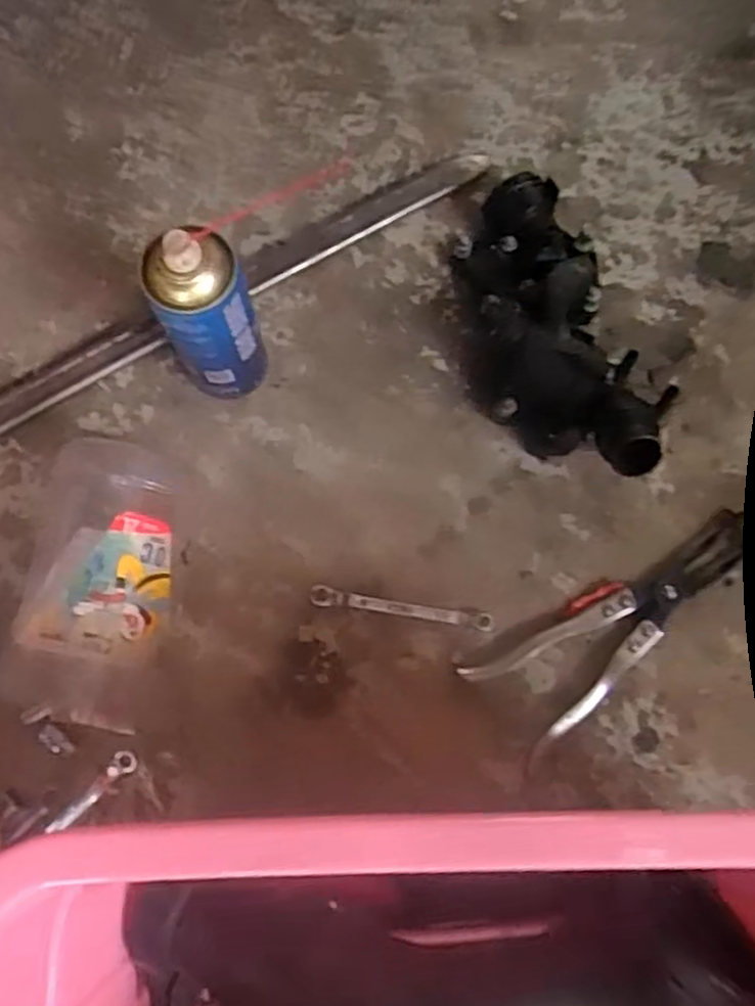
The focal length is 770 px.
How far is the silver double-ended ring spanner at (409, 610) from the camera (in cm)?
59.3
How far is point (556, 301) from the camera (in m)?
0.564
